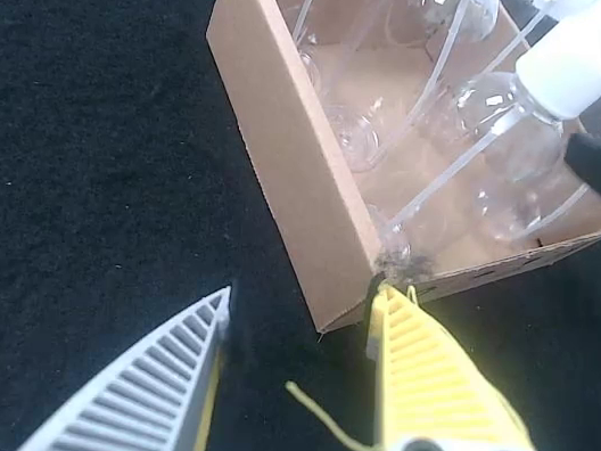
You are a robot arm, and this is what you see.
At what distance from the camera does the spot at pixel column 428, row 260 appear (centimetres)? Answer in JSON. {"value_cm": 24.5}
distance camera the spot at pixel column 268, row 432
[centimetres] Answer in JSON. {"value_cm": 18.2}
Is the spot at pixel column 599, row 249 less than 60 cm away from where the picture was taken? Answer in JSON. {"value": true}
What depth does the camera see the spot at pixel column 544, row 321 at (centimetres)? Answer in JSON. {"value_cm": 25.5}
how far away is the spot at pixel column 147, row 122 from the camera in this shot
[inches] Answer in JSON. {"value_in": 9.0}
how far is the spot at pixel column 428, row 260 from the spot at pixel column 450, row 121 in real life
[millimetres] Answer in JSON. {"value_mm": 101}
